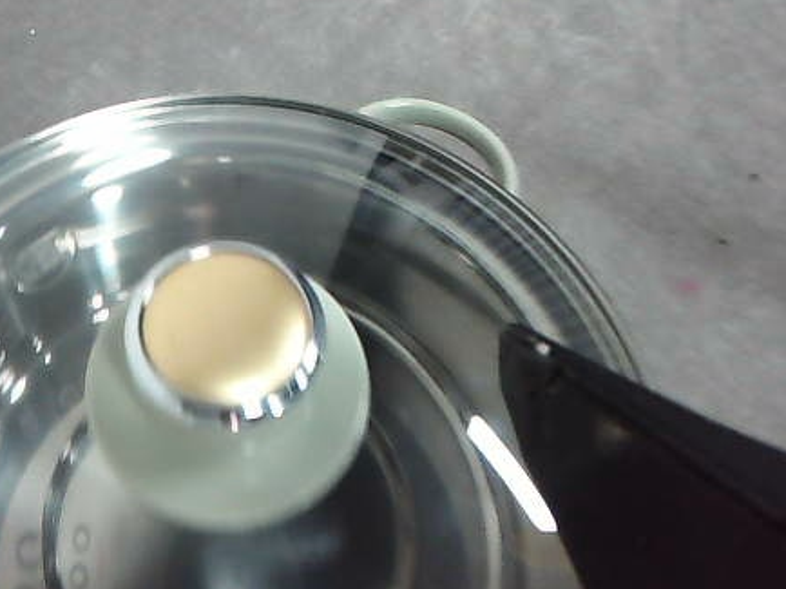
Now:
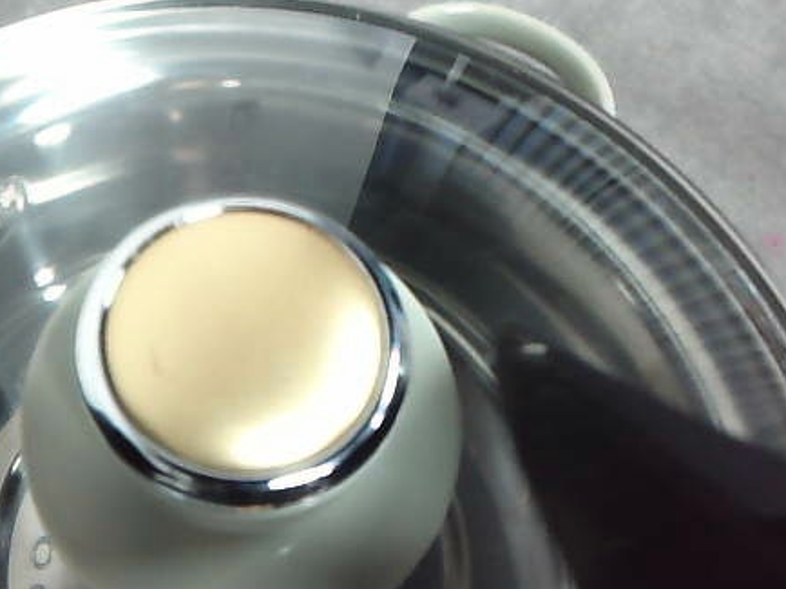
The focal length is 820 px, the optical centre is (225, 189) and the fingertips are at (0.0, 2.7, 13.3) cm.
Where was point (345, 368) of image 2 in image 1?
[285, 346]
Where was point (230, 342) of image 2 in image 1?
[218, 329]
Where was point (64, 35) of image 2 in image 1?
[109, 125]
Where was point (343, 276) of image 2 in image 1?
[286, 293]
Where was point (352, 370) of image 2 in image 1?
[289, 347]
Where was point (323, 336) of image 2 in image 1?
[273, 327]
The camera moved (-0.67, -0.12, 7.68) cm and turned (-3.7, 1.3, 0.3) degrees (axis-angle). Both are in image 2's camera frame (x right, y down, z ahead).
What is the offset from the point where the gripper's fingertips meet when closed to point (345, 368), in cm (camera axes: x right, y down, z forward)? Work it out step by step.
Match in image 1: (285, 346)
Lens distortion: small
Without the rotation = (285, 346) rotated by (3.7, -1.3, -0.3) degrees = (266, 291)
Shift in x = 266 - 345 = -79 px
Pixels from centre = 266 - 225 = 41 px
Depth = (focal length × move right - pixels from centre × move ahead) / shift = (820 × (-0.67) - 41 × 7.68) / (-79) = (-549.4 - 314.88) / (-79) = -864.28 / (-79) = 10.9 cm
Right of the camera = (x - centre x) × depth / focal length = (345 - 225) × 10.9 / 820 = 1.6 cm
Down from the camera = (y - centre y) × depth / focal length = (368 - 189) × 10.9 / 820 = 2.4 cm
From the fingertips = (right, down, depth) - fingertips = (1.6, 2.4, 10.9) - (0.0, 2.7, 13.3) = (1.6, -0.3, -2.4) cm
Between the fingers? maybe
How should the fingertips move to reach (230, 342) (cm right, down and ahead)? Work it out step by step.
Match in image 1: (218, 329)
Lens distortion: small
Without the rotation = (218, 329) rotated by (3.7, -1.3, -0.3) degrees = (200, 275)
Shift in y = 275 - 342 = -67 px
Pixels from centre = 275 - 189 = 86 px
Depth = (focal length × move down - pixels from centre × move ahead) / shift = (820 × (-0.12) - 86 × 7.68) / (-67) = (-98.4 - 660.48) / (-67) = -758.88 / (-67) = 11.3 cm
Right of the camera = (x - centre x) × depth / focal length = (230 - 225) × 11.3 / 820 = 0.1 cm
Down from the camera = (y - centre y) × depth / focal length = (342 - 189) × 11.3 / 820 = 2.1 cm
From the fingertips = (right, down, depth) - fingertips = (0.1, 2.1, 11.3) - (0.0, 2.7, 13.3) = (0.1, -0.6, -2.0) cm
Between the fingers? maybe
